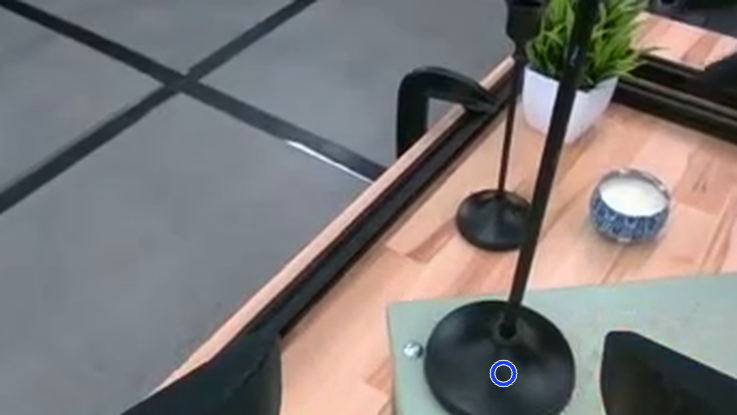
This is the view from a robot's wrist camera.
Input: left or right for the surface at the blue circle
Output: Right.
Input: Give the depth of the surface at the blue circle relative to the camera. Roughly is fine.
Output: 311 mm.
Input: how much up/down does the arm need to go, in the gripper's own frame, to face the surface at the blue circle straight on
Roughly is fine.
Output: Down: 103 mm.
